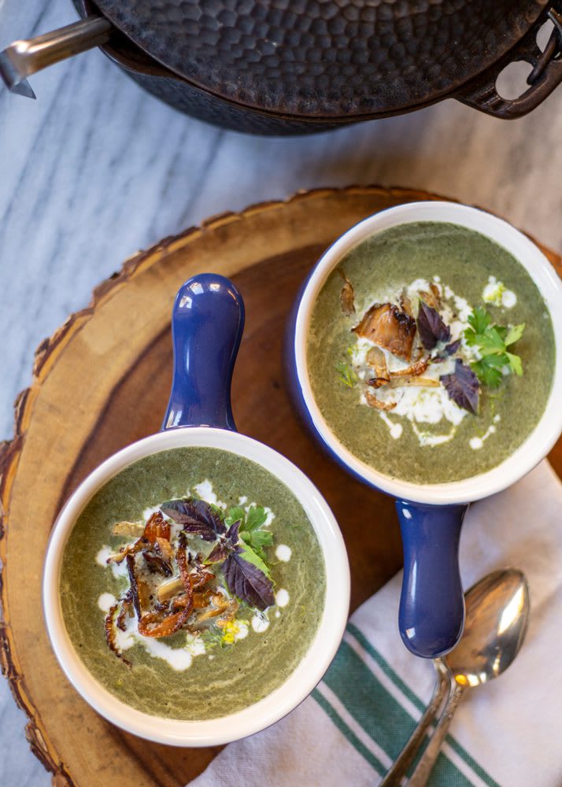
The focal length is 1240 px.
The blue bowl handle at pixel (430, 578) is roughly 2.3 cm across.
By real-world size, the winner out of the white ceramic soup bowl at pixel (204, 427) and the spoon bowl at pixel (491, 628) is the white ceramic soup bowl.
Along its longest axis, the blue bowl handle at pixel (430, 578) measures 6.2 cm.
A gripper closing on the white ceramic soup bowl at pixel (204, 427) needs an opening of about 11.1 cm.
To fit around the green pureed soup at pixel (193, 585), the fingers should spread 10.8 cm.
